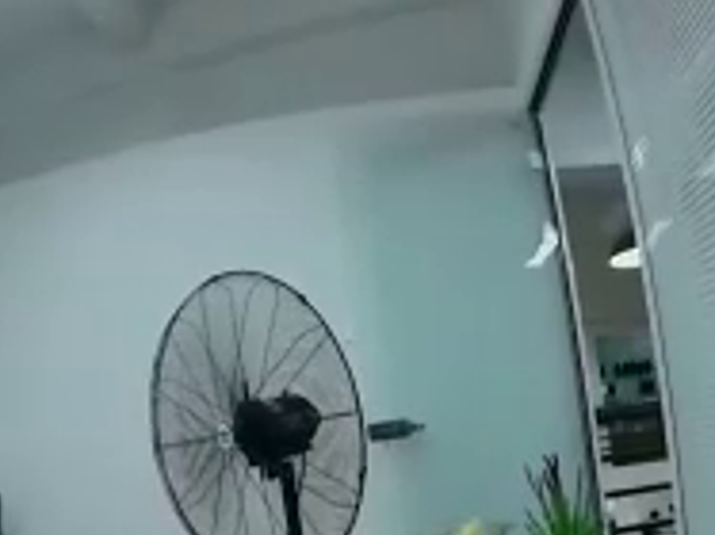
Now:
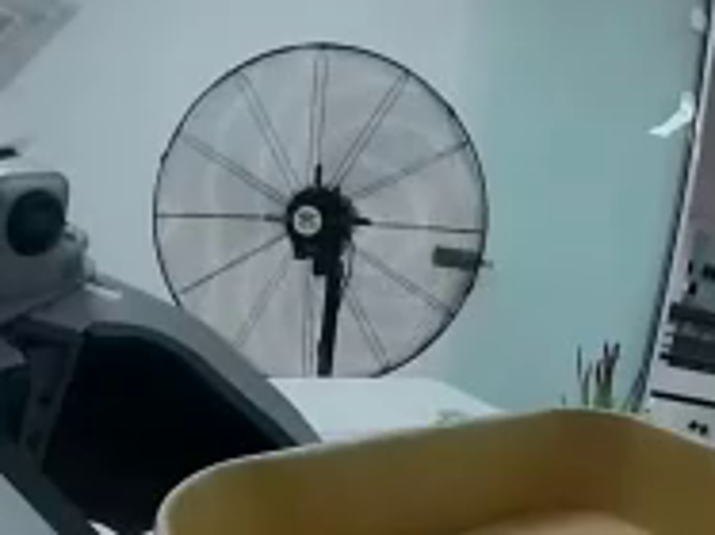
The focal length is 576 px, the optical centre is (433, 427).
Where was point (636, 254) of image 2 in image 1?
[546, 373]
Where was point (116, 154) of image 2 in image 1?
[49, 413]
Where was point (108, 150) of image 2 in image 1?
[41, 411]
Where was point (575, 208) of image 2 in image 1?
[483, 353]
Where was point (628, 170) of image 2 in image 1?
[515, 305]
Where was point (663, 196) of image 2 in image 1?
[555, 318]
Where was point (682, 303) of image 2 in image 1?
[606, 406]
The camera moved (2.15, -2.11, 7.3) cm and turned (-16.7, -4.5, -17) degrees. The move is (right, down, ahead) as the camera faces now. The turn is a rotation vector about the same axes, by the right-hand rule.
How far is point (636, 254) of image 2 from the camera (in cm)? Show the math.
Match in image 1: (546, 373)
Lens distortion: too large to triangulate
Depth by eye: about 216.4 cm
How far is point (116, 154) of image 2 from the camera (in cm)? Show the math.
Match in image 1: (49, 413)
Lens distortion: too large to triangulate
Depth by eye: about 224.9 cm
